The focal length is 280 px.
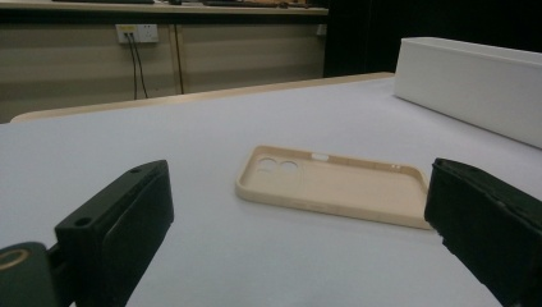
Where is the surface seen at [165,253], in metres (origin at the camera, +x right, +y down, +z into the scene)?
(-0.070, 0.066, 0.182)

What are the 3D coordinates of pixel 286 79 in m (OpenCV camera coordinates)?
(0.102, -0.484, 1.820)

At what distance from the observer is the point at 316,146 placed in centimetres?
32.2

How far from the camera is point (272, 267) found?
0.585 ft

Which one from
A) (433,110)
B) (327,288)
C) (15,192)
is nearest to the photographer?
(327,288)

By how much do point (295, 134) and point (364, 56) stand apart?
1.34 metres

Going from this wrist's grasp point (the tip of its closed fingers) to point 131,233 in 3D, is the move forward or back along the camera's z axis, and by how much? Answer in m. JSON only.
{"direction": "back", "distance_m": 0.045}

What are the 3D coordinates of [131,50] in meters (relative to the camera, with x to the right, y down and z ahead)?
(-0.644, -0.474, 1.265)

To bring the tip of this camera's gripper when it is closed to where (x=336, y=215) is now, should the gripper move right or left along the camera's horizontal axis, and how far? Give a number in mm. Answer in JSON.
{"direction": "right", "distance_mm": 43}

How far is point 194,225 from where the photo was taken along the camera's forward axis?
20.7 centimetres

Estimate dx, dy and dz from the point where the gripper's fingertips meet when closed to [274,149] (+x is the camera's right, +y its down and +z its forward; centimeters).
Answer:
(-0.7, -1.3, 18.4)

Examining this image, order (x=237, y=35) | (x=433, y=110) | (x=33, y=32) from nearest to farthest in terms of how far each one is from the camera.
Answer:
(x=433, y=110)
(x=33, y=32)
(x=237, y=35)

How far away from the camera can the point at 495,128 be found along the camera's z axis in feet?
1.21

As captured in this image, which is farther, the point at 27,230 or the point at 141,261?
the point at 27,230

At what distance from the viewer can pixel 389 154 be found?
0.32m

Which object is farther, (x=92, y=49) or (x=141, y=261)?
(x=92, y=49)

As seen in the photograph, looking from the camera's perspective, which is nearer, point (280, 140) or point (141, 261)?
point (141, 261)

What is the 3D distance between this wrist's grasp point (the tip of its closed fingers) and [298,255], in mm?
97

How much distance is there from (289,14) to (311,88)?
89.2 cm

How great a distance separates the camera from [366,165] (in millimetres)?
283

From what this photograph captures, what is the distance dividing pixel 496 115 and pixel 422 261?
0.29m

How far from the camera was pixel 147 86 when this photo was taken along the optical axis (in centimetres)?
138.2

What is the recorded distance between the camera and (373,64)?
1455mm

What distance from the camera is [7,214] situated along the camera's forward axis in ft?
0.67

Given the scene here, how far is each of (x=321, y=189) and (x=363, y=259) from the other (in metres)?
0.08

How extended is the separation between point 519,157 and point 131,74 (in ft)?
4.69

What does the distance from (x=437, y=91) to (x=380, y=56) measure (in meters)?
1.10
